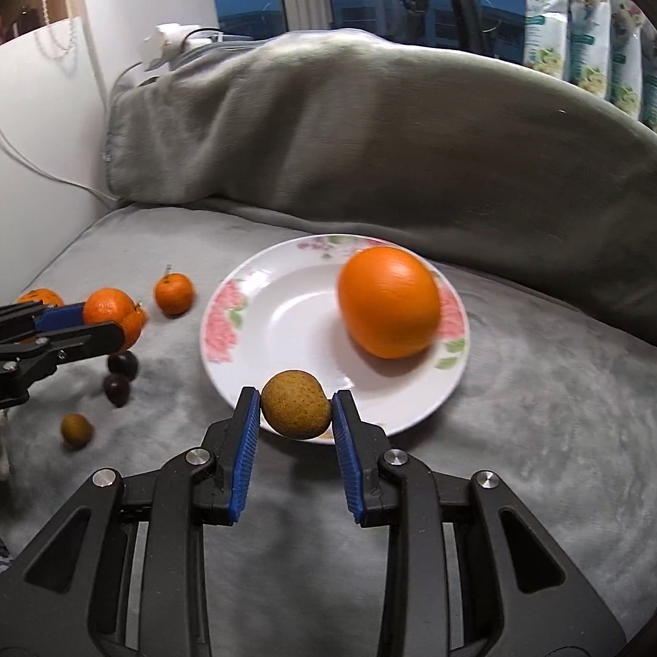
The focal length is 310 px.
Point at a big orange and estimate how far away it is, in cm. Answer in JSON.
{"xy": [386, 290], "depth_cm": 16.7}
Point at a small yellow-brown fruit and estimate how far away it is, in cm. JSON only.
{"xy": [296, 409], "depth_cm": 10.9}
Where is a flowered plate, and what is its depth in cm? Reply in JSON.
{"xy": [271, 318], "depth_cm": 23.2}
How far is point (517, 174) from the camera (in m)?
0.176
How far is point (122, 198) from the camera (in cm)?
42.2
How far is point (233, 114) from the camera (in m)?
0.260
